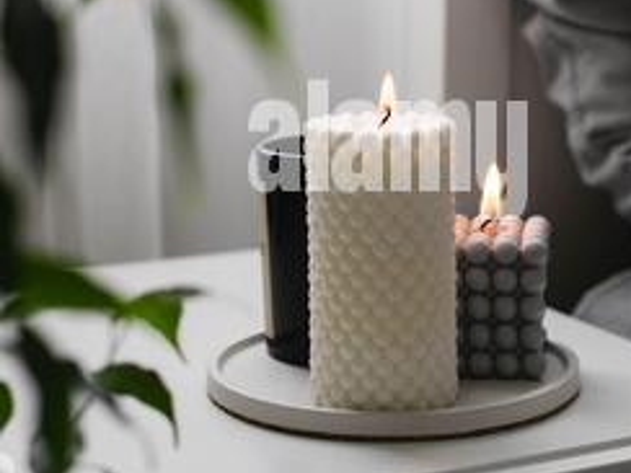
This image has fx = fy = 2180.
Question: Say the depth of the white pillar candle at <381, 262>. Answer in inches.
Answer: Approx. 36.1 in.

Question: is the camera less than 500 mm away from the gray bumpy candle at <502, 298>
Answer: No.

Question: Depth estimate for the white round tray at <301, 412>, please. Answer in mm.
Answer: Approx. 933 mm.

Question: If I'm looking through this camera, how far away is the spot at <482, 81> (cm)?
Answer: Approx. 131.4 cm.

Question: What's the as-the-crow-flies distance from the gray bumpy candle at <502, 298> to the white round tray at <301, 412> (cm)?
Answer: Approx. 11.1 cm.

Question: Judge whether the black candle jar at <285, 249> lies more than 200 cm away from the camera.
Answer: No.

